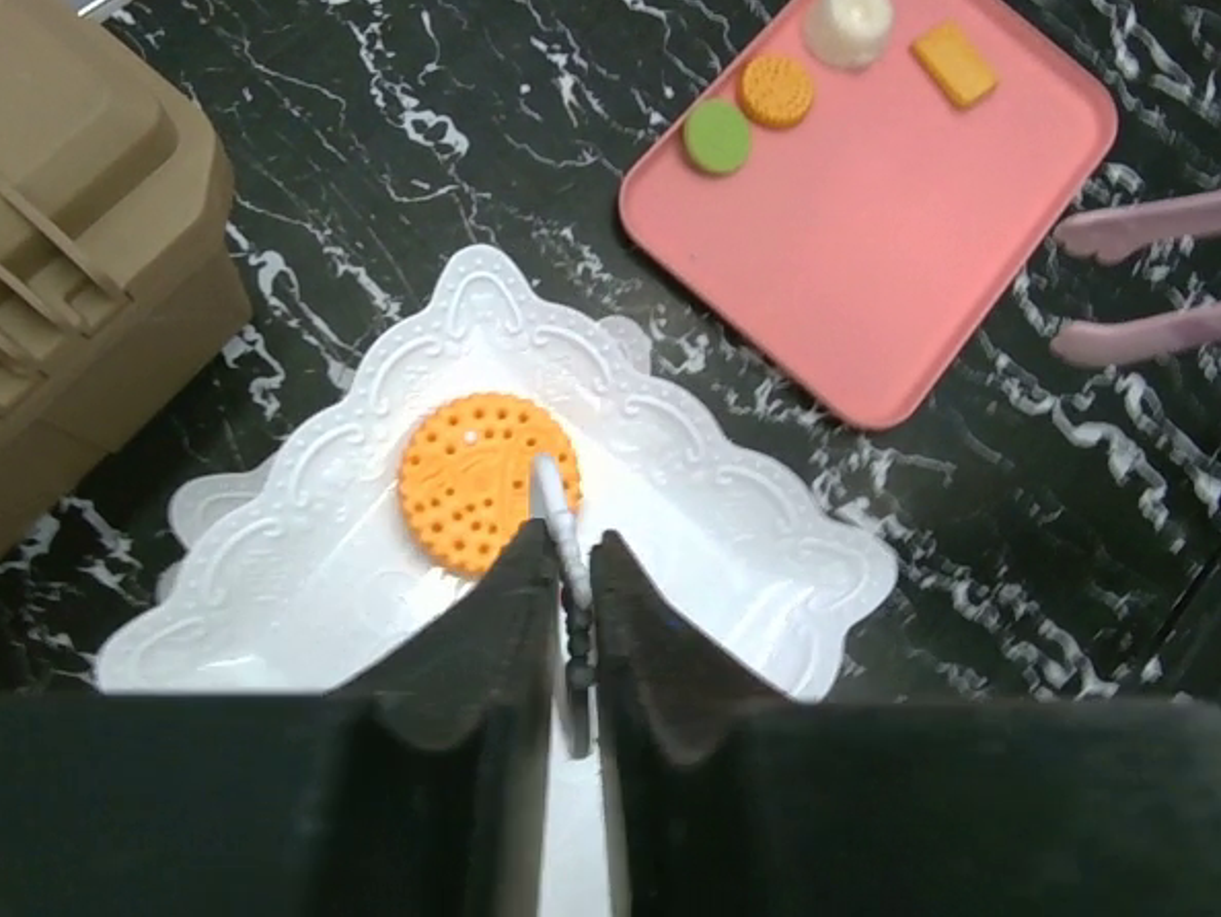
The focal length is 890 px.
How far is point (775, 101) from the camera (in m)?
0.55
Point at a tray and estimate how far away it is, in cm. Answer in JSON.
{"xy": [858, 243], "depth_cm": 55.2}
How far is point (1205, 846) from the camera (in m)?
0.03
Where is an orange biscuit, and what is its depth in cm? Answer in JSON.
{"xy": [771, 79], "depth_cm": 55.5}
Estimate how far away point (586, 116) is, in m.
0.55
